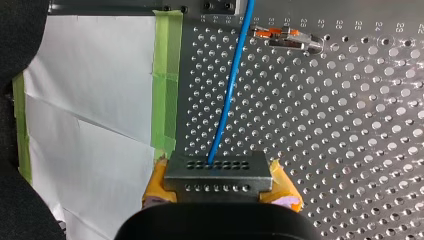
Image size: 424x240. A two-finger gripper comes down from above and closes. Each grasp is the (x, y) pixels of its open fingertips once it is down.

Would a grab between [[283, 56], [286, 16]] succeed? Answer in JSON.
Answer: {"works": true}

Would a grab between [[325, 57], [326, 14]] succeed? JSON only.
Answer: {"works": false, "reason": "slips"}

